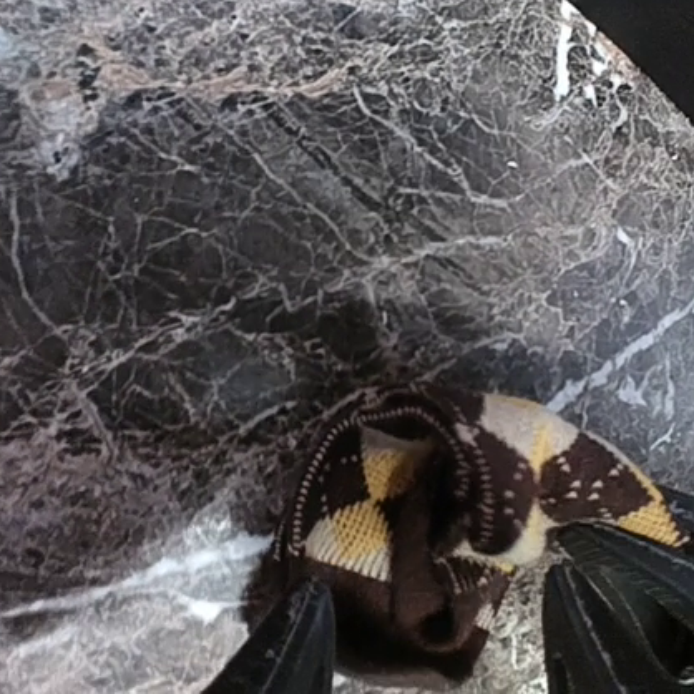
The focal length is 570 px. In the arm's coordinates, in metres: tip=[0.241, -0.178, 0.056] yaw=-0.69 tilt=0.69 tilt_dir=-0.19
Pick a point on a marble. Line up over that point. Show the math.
Marble: at (258, 158)
Going straight down, the gripper lands at: (365, 541)
Gap right in the picture ~ -0.014 m
Gap up in the picture ~ 0.081 m
Picture right, in the arm's axes = (cos(yaw), sin(yaw)) = (cos(-0.69), sin(-0.69)) = (0.771, -0.637)
Picture up, in the arm's axes = (-sin(yaw), cos(yaw)) = (0.637, 0.771)
Move = gap right * picture right + gap up * picture up = -0.014 * (0.771, -0.637) + 0.081 * (0.637, 0.771) = (0.041, 0.071) m
Target = tip + move = (0.241, -0.178) + (0.041, 0.071) = (0.282, -0.107) m
Distance to move = sqrt(0.041**2 + 0.071**2) = 0.082 m
Lined up to begin with (within 0.02 m)? 0.082 >= 0.02, so no
